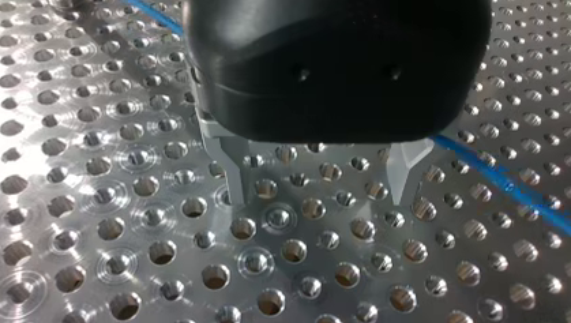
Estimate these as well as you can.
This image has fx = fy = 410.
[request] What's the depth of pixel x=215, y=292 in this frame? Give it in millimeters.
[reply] About 134 mm.
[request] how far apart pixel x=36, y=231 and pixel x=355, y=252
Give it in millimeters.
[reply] About 110 mm.
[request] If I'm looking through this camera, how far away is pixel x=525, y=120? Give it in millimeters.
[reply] About 205 mm.
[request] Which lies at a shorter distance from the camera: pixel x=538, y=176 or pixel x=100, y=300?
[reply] Pixel x=100, y=300.
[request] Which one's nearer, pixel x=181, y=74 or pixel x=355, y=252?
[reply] Pixel x=355, y=252.
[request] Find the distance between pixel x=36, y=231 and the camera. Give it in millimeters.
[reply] About 141 mm.
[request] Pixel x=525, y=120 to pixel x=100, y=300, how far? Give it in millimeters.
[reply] About 202 mm.
